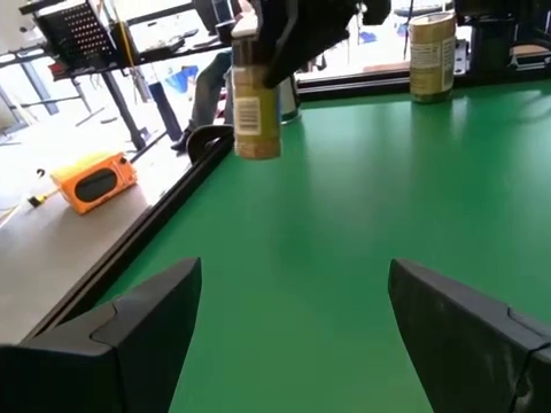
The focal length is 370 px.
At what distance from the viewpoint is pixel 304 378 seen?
245mm

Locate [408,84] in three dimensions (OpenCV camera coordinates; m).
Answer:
(0.206, -0.191, 0.588)

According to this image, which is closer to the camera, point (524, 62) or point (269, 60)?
point (269, 60)

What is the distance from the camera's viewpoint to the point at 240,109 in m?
0.34

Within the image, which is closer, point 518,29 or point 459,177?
point 459,177

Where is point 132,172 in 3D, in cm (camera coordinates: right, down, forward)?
(-96.7, -22.8, 247.8)

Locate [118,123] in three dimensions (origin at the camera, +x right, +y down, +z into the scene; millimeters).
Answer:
(-1477, -782, 3445)

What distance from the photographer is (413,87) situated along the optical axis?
544 millimetres

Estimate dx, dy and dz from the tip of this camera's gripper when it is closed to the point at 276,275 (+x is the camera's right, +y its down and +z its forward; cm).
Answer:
(-0.6, 4.1, 21.9)

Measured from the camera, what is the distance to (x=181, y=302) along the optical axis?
87 millimetres

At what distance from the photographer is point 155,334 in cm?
7.2

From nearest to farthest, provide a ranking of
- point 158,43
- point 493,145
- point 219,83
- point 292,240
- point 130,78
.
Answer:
point 292,240, point 493,145, point 158,43, point 219,83, point 130,78

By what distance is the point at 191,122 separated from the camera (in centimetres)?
279.8

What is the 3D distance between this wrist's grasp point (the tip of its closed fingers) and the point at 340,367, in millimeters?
165

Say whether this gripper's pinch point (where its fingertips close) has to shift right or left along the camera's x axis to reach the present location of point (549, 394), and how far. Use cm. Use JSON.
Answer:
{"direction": "right", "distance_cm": 3.4}

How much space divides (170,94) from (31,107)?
1.84 m

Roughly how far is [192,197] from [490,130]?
37.2 centimetres

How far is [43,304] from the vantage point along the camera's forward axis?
1664 millimetres

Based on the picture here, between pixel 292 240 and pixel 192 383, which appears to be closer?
pixel 192 383

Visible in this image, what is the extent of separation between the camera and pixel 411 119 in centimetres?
51.3

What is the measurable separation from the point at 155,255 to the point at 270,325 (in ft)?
0.56

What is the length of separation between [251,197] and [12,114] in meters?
4.67

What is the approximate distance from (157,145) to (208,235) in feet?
9.04

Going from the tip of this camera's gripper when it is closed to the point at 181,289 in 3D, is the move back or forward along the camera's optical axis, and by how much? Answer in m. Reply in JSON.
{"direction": "back", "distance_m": 0.024}

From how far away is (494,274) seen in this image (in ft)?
0.92

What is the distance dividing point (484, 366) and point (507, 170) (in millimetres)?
371

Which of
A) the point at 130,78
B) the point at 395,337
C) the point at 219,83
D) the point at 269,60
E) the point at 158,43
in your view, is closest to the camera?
the point at 395,337
